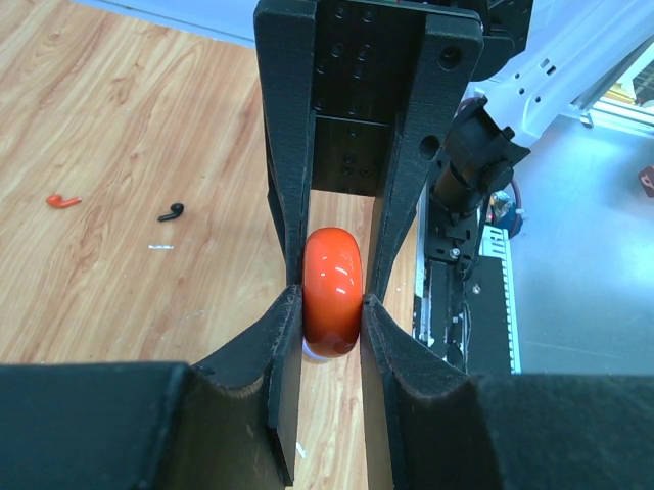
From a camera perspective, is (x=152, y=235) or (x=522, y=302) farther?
(x=522, y=302)

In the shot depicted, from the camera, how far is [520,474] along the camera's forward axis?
0.029 m

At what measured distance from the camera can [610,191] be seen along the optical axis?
628mm

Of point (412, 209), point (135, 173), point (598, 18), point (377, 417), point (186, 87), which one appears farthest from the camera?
point (186, 87)

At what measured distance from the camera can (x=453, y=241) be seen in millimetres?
510

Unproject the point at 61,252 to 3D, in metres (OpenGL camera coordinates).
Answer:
(-0.288, -0.004, -0.419)

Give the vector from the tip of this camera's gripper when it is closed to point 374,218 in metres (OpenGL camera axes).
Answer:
(0.020, 0.032, -0.039)

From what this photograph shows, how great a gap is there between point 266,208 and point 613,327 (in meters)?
0.464

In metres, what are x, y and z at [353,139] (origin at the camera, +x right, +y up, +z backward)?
(0.009, 0.050, -0.184)

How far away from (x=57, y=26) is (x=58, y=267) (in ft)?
1.324

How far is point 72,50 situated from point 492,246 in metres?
0.646

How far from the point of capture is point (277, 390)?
0.262 feet

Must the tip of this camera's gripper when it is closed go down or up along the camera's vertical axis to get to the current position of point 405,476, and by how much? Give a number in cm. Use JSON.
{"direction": "down", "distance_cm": 1.8}

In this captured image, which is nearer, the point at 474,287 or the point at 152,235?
the point at 152,235

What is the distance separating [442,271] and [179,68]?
47.4 cm

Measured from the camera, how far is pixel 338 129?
0.180 metres

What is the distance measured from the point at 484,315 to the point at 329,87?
0.387m

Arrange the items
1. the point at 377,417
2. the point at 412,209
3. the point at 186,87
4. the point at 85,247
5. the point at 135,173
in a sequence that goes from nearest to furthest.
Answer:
the point at 377,417 → the point at 412,209 → the point at 85,247 → the point at 135,173 → the point at 186,87

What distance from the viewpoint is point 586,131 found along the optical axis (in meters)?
0.693

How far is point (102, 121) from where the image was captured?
0.511 m

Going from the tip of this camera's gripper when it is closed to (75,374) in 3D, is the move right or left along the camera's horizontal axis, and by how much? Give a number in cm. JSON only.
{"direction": "left", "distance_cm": 2.1}

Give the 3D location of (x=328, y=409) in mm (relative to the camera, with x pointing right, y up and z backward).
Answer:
(-5, -159, -393)

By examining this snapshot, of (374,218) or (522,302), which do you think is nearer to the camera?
(374,218)

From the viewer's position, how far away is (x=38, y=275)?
1.322ft

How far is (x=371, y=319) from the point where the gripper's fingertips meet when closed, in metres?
0.039

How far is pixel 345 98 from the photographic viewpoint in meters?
0.167
